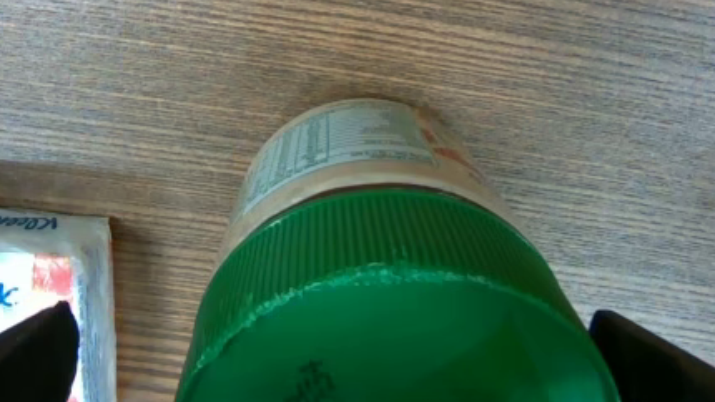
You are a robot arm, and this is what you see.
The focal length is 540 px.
Depth-wise, along the approach, the pale nutrition label lies in front of the fingers by 4 cm.
The distance separating the ribbed green lid from the fingertips is 3 cm.
